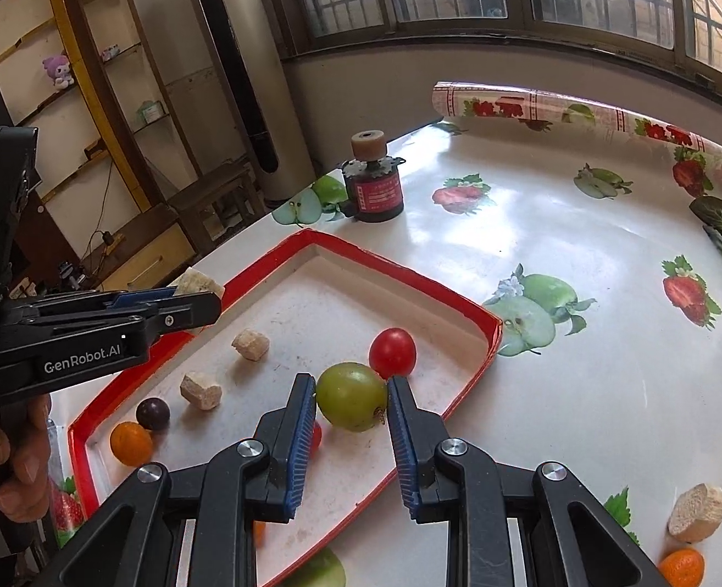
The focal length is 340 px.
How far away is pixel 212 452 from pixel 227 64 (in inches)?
74.27

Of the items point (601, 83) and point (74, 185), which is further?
point (74, 185)

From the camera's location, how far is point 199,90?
5.351ft

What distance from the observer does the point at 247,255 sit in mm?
338

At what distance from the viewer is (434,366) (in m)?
0.219

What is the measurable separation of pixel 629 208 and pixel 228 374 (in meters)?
0.453

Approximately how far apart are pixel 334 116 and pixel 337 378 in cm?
198.8

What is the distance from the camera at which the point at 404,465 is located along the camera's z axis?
8.1 centimetres

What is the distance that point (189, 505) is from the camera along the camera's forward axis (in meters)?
0.062

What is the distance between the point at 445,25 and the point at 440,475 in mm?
1644

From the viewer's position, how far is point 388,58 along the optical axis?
1.300 metres

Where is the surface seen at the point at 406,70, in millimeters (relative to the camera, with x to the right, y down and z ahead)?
(217, -1012, 1285)

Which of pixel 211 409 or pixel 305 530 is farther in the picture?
pixel 211 409

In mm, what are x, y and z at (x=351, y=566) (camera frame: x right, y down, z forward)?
(-3, 147, 139)

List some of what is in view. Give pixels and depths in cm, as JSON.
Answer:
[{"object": "small orange", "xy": [131, 443], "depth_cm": 18.2}, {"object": "red cherry tomato", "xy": [393, 353], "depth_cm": 19.9}, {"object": "fruit-print tablecloth", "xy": [587, 386], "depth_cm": 18.1}, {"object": "dark grape", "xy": [153, 413], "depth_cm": 20.7}, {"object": "green grape", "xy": [351, 397], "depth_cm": 10.9}]

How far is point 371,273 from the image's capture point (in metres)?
0.281

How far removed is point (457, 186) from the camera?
14.93 inches

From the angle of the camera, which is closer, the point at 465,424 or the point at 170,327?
the point at 170,327
